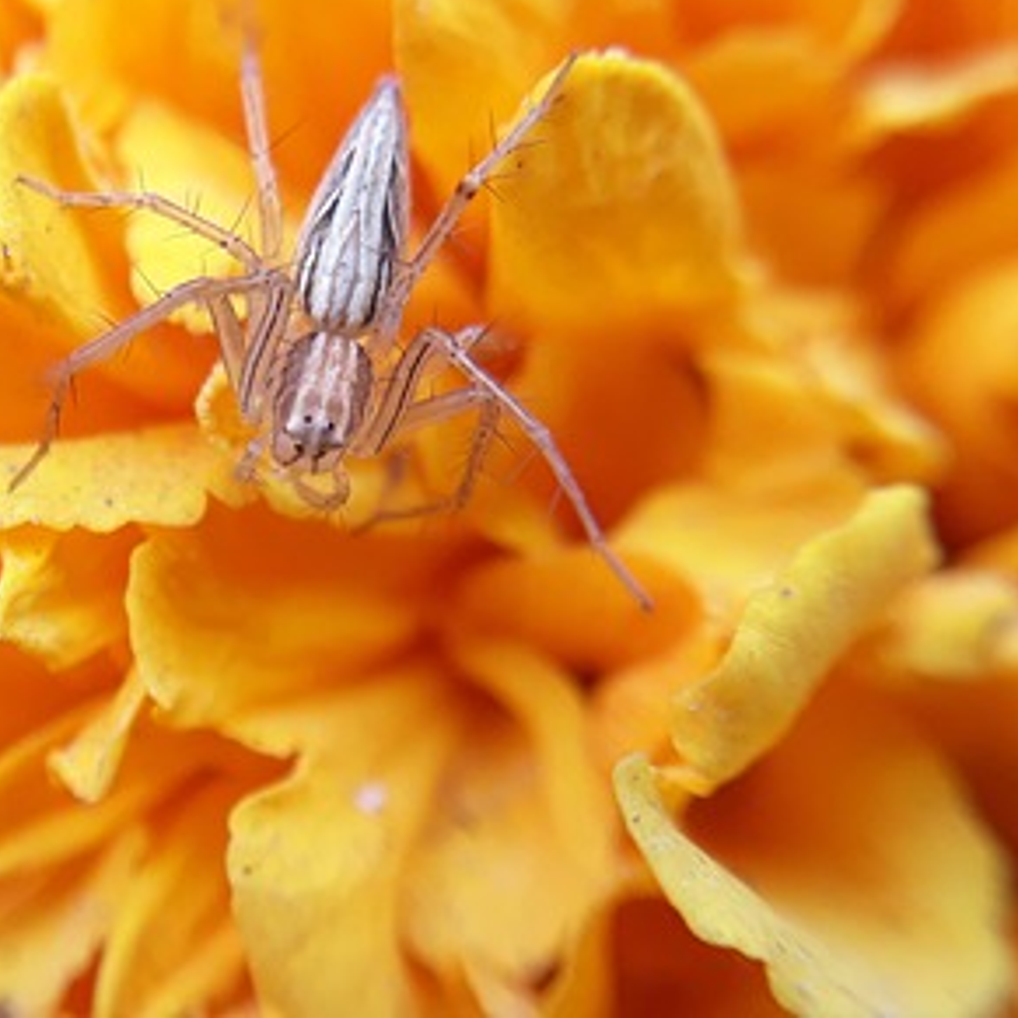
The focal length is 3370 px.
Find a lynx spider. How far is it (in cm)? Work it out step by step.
Location: (334, 313)
Edge pixels: (26, 180), (648, 599)
Size in the image = sqrt((648 - 26)**2 + (599 - 180)**2) = 750 px
Physical size ~ 1.6 cm
Depth = focal length * physical size / size in the image = 3370 * 1.6 / 750 = 7.2 cm
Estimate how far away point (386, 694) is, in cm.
6.9
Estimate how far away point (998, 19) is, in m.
0.078
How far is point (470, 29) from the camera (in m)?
0.066
